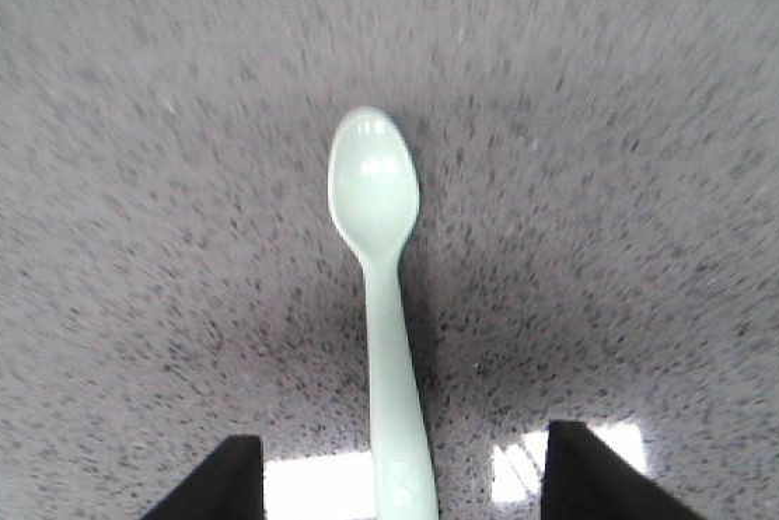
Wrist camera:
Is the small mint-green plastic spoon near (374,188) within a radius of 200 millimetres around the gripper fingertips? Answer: Yes.
